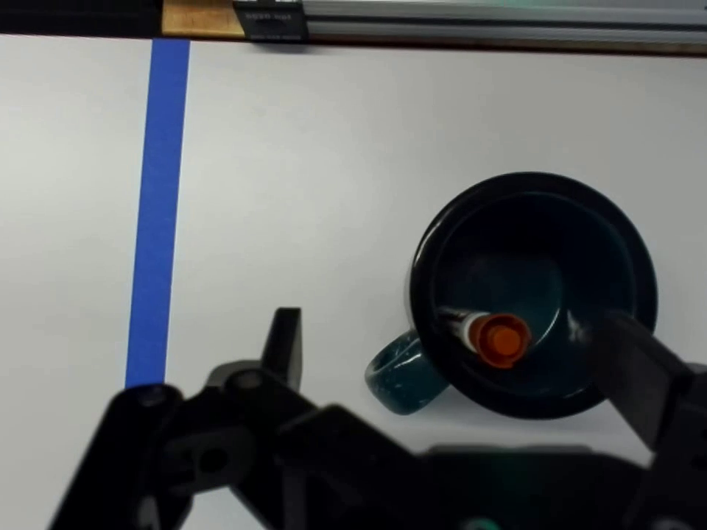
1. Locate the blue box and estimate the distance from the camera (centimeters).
Not in view.
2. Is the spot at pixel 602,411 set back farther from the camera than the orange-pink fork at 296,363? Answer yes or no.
Not found.
